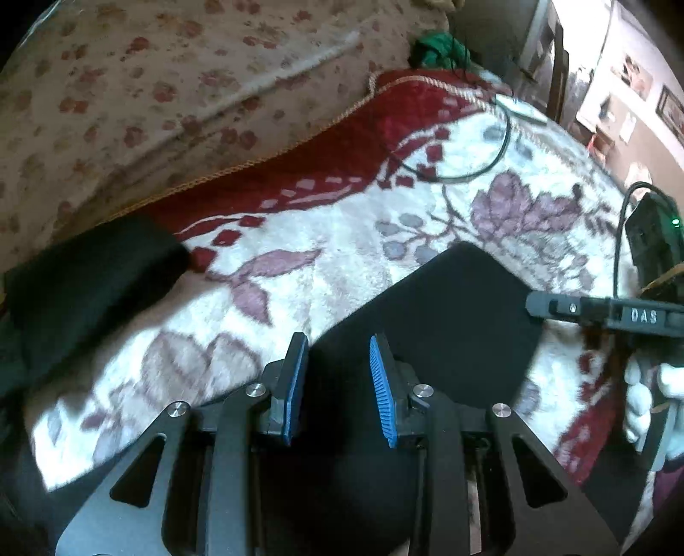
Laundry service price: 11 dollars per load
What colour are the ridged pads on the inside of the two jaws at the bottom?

The ridged pads are blue.

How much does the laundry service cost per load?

It costs 11 dollars per load.

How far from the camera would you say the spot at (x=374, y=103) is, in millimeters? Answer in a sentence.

It's about 312 mm away.

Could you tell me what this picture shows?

A gripper with two jaws reaches toward dark fabric lying on floral-patterned bedding, while another gripper-like tool holds the fabric from the right.

